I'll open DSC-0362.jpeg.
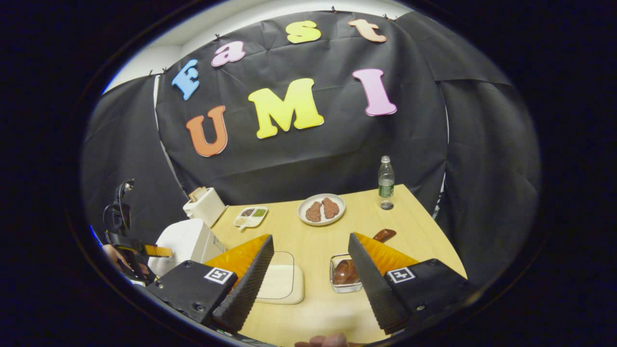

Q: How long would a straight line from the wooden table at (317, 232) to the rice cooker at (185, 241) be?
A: 45.0cm
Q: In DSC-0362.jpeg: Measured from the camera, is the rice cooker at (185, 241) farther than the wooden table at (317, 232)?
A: no
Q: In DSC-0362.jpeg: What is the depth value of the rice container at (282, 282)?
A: 31.9cm
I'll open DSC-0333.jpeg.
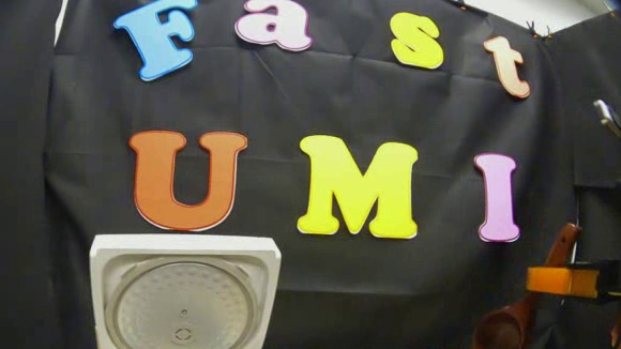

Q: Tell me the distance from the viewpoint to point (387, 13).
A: 99.0cm
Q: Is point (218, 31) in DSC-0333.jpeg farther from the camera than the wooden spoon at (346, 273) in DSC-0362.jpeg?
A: yes
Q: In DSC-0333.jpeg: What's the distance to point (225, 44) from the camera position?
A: 91.3cm
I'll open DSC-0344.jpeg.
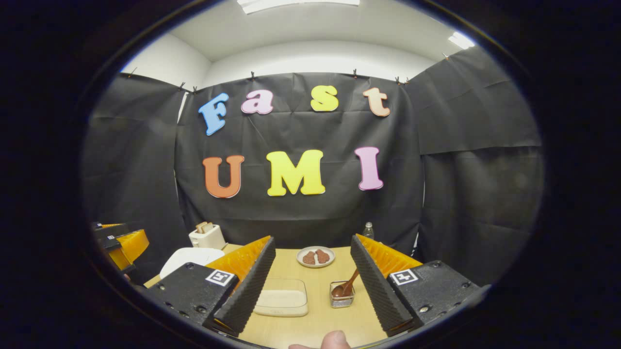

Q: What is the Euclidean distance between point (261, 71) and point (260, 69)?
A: 4.7cm
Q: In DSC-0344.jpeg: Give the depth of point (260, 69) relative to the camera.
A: 101.9cm
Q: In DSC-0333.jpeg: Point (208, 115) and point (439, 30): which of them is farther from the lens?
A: point (439, 30)
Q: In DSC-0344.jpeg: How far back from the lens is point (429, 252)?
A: 75.9cm
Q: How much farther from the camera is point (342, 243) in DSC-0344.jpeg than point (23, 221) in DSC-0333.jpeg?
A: 31.9cm
